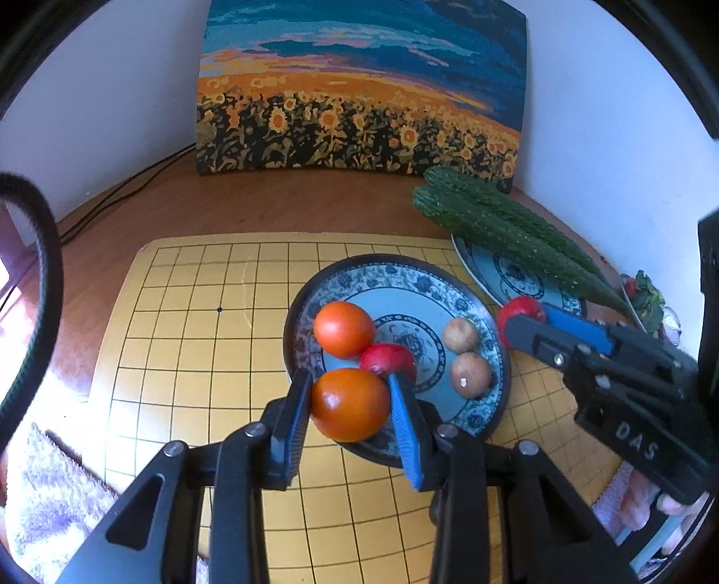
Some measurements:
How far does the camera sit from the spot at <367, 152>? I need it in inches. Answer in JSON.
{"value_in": 12.5}
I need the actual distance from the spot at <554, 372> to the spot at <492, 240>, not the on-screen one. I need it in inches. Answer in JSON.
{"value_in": 5.0}
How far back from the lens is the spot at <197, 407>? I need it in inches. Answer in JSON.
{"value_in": 5.1}
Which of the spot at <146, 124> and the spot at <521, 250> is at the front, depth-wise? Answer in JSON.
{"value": "spot at <521, 250>"}
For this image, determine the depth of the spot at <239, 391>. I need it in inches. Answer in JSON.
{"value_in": 5.5}
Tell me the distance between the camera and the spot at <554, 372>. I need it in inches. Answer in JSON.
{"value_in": 7.1}
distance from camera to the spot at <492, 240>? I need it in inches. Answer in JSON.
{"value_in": 8.2}
